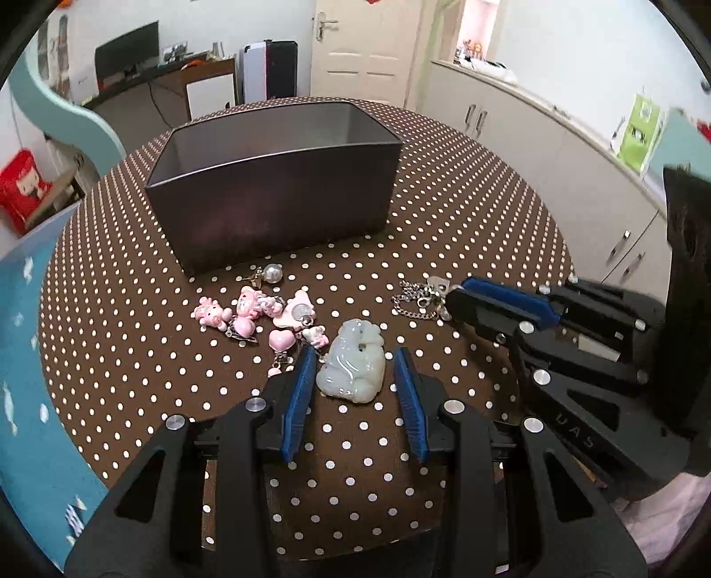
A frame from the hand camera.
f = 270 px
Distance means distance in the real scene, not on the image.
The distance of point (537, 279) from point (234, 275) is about 21.2 cm.
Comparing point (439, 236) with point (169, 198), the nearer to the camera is point (169, 198).
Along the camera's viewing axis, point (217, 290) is 14.3 cm out.
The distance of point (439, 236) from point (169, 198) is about 17.3 cm.
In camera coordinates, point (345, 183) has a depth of 14.3 cm.
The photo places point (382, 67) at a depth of 164.4 cm.
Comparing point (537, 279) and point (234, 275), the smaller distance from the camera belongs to point (234, 275).
